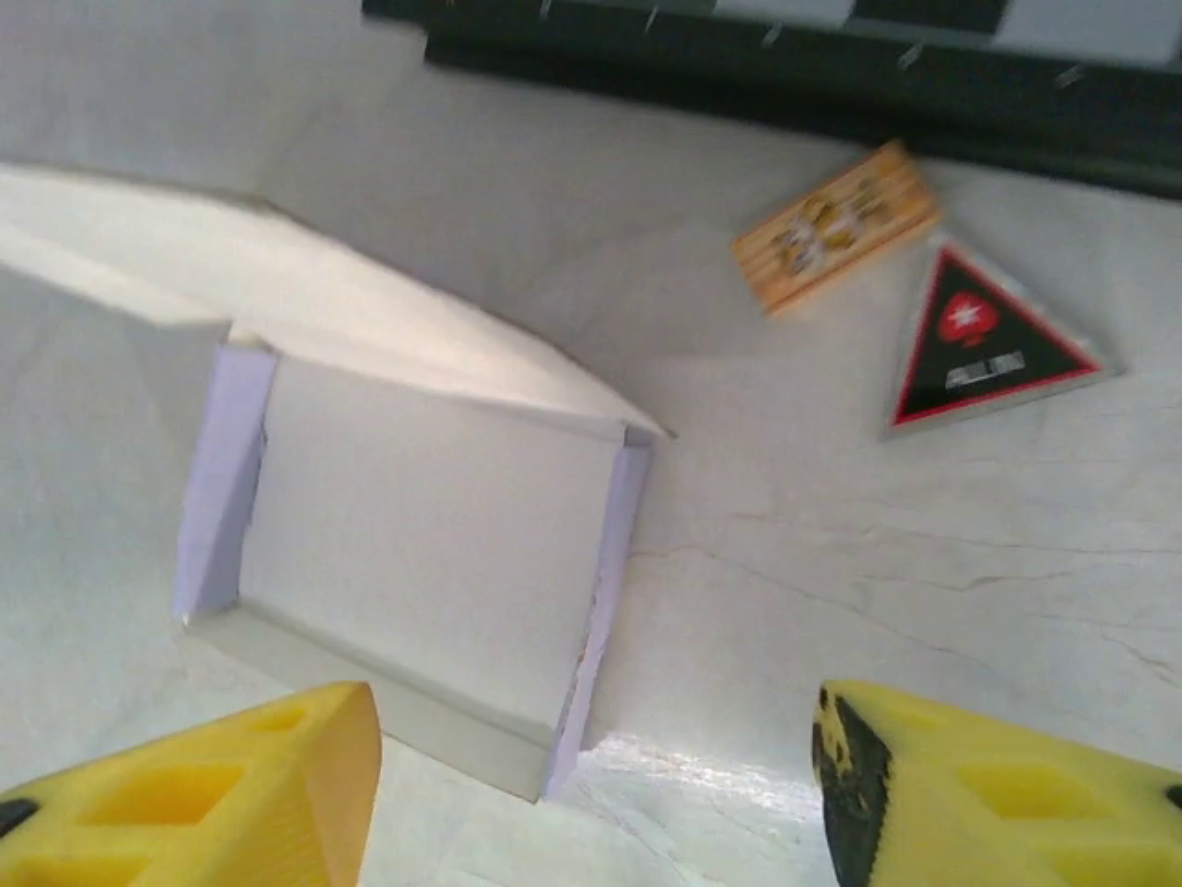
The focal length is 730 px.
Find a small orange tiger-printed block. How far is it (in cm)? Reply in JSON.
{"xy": [868, 211], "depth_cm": 22.7}
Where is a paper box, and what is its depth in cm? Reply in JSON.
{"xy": [412, 498], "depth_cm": 31.9}
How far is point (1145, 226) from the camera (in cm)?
21.0
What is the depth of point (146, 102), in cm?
38.4
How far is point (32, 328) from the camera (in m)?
0.43
